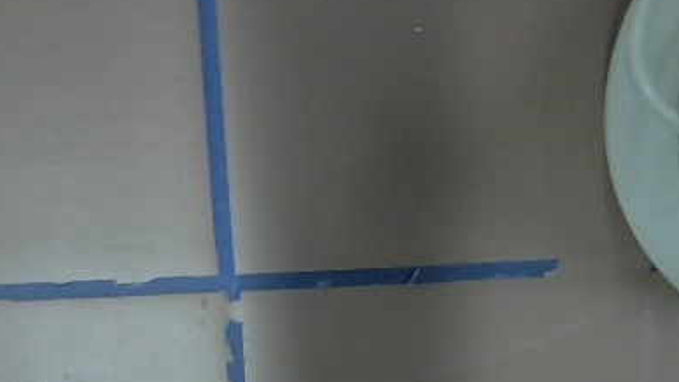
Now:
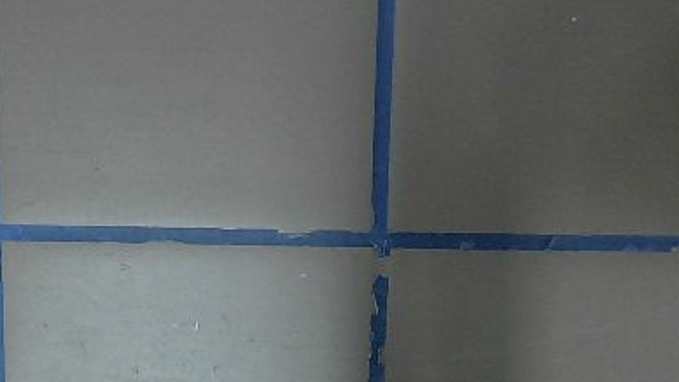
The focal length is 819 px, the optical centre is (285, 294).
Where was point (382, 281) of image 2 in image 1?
[235, 326]
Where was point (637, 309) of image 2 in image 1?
[513, 338]
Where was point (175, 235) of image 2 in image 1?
[3, 293]
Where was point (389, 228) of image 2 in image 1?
[237, 271]
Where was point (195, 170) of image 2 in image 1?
[16, 221]
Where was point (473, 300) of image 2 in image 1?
[336, 341]
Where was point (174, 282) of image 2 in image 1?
[7, 343]
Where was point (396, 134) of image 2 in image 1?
[235, 167]
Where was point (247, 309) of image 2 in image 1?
[91, 366]
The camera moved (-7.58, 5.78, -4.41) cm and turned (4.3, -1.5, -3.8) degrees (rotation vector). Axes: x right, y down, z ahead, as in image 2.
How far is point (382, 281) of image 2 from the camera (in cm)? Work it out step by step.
In image 1: (235, 326)
Lens distortion: small
With the camera's turn undone = (235, 326) rotated by (-4.3, 1.5, 3.8) degrees = (252, 385)
Disparity in x = 252 − 382 = -130 px
Pixels from centre = 252 − 285 = -33 px
Depth = (focal length × move right − pixels from centre × move ahead) / disparity = (819 × (-7.58) − (-33) × (-4.41)) / (-130) = (-6208.02 − 145.53) / (-130) = -6353.55 / (-130) = 48.9 cm
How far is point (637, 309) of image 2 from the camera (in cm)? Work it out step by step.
In image 1: (513, 338)
Lens distortion: small
With the camera's turn undone = (513, 338) rotated by (-4.3, 1.5, 3.8) degrees = (533, 417)
Disparity in y = 417 − 309 = 108 px
Pixels from centre = 417 − 294 = 123 px
Depth = (focal length × move down − pixels from centre × move ahead) / disparity = (819 × 5.78 − 123 × (-4.41)) / 108 = (4733.82 − (-542.43)) / 108 = 5276.25 / 108 = 48.9 cm
